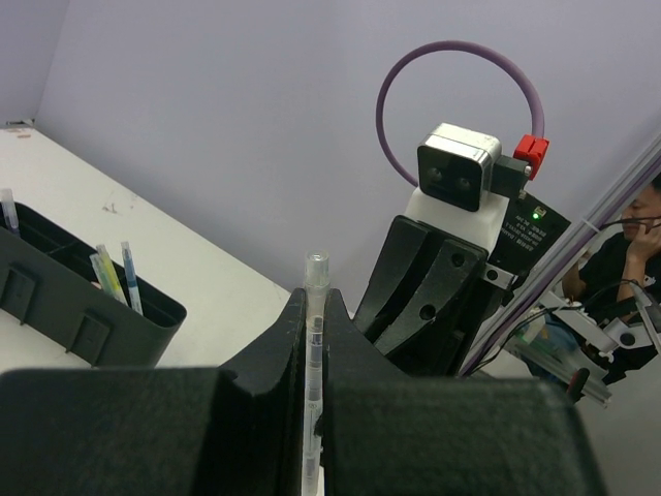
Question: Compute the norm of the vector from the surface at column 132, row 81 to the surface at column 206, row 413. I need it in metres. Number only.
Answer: 0.915

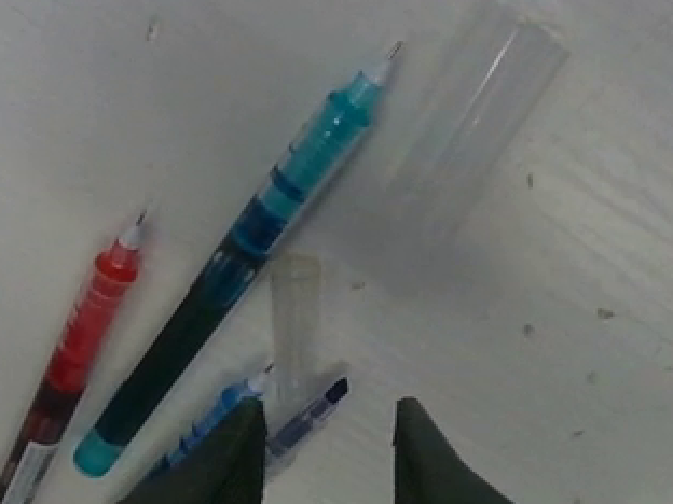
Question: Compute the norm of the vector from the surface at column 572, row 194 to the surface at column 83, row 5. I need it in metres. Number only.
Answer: 0.095

